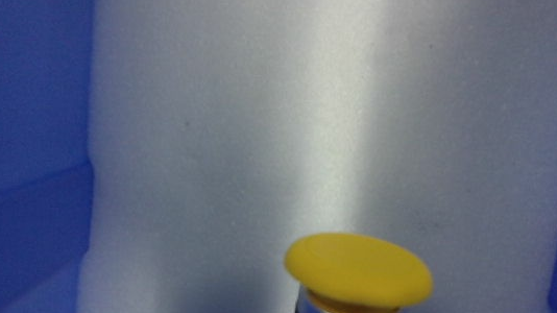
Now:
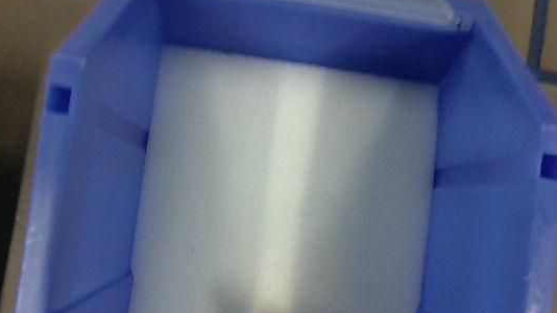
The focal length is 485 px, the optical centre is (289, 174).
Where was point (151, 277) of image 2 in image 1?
[123, 169]
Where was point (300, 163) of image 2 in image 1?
out of view
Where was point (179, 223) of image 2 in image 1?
[163, 80]
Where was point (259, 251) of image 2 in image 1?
[299, 127]
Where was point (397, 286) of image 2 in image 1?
[534, 184]
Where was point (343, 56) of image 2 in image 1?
out of view
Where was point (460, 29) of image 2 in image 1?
out of view
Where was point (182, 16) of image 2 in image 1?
out of view
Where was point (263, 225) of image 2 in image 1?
[306, 82]
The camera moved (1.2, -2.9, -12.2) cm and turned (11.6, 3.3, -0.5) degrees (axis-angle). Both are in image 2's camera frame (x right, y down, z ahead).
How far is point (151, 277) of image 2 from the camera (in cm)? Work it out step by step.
Same point in image 1: (123, 169)
Lens distortion: small
With the camera's turn undone = (123, 169) rotated by (-11.6, -3.3, 0.5) degrees = (87, 268)
Parallax in x = 87 − 151 = -64 px
Pixels from centre = 87 − 289 = -202 px
Depth = (focal length × move right − pixels from centre × move ahead) ÷ parallax = (485 × 1.2 − (-202) × (-12.2)) ÷ (-64) = (582 − 2464.4) ÷ (-64) = -1882.4 ÷ (-64) = 29.4 cm
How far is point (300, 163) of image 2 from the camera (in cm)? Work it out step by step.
Same point in image 1: out of view, so can't triangulate
Estimated depth ≈ 30.1 cm
